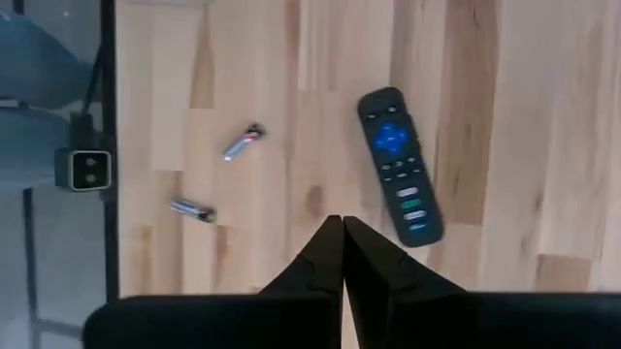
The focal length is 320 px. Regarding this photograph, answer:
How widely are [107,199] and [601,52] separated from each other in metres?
0.51

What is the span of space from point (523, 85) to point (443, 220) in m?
0.13

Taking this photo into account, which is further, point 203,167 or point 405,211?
point 203,167

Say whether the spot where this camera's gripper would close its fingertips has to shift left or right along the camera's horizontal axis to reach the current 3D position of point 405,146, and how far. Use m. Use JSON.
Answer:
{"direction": "right", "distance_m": 0.064}

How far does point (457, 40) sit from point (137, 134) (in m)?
0.35

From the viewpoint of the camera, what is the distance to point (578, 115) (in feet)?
0.81

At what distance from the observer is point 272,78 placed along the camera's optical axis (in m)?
0.32

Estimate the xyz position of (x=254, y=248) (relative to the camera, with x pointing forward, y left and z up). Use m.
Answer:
(0.338, 0.067, -0.079)

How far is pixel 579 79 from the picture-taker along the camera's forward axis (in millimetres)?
244

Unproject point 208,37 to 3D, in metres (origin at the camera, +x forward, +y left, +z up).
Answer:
(0.332, 0.115, 0.146)

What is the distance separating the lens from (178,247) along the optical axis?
0.37 meters

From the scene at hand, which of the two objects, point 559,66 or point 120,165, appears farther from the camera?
point 120,165

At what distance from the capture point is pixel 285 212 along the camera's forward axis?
324mm

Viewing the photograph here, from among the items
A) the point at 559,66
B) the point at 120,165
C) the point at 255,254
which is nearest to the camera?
the point at 559,66

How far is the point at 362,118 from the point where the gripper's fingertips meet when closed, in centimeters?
18.4

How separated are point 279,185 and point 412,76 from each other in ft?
0.54

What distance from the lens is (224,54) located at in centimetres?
32.8

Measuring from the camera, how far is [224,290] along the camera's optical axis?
354 mm

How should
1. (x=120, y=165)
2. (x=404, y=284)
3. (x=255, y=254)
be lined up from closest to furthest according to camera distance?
(x=404, y=284), (x=255, y=254), (x=120, y=165)

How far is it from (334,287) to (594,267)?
29.6cm

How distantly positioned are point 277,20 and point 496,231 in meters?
0.28

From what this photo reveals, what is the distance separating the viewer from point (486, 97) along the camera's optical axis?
0.26 meters

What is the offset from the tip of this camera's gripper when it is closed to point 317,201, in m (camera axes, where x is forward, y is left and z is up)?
(0.204, 0.010, -0.008)

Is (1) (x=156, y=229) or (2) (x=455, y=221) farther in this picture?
(1) (x=156, y=229)

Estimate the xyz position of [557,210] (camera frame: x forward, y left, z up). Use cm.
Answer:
(25.6, -19.6, -3.0)

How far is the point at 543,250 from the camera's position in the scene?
0.26 meters

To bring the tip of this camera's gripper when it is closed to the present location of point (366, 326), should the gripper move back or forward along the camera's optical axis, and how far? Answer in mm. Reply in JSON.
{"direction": "back", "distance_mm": 33}
